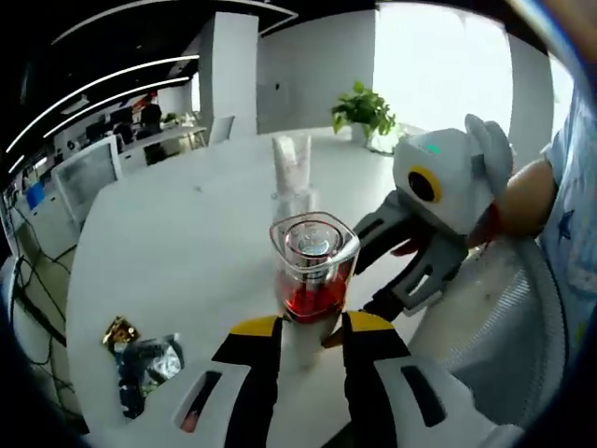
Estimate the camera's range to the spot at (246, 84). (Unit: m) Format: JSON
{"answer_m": 2.344}
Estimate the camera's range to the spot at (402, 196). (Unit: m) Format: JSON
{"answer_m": 0.148}
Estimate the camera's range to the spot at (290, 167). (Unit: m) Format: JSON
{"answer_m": 0.230}
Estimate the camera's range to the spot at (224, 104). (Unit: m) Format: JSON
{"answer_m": 2.278}
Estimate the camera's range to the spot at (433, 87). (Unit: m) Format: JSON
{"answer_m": 1.457}
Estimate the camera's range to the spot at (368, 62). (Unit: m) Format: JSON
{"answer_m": 1.791}
